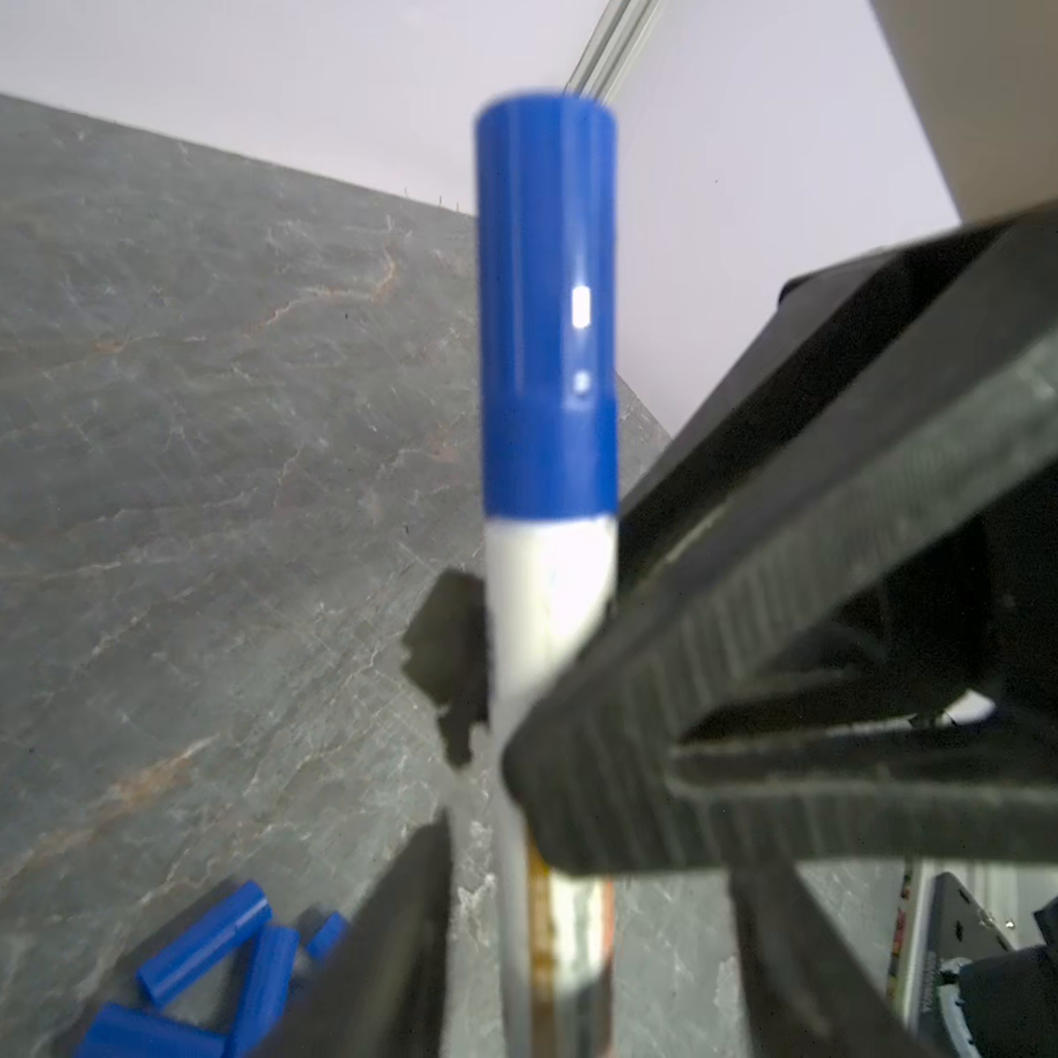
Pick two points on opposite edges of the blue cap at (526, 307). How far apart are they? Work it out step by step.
Real span ≈ 1.4 cm
Edge pixels: (479, 307), (613, 307)
Span in pixels = 613 - 479 = 134 px
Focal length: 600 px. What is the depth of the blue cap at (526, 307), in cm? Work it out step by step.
Distance from the camera = focal length × real span / span in pixels = 600 × 1.4 / 134 = 6.3 cm
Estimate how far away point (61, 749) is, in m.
0.194
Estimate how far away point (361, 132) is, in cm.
55.0
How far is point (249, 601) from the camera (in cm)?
26.0
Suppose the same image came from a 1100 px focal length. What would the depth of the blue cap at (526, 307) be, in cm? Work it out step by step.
Distance from the camera = focal length × real span / span in pixels = 1100 × 1.4 / 134 = 11.5 cm
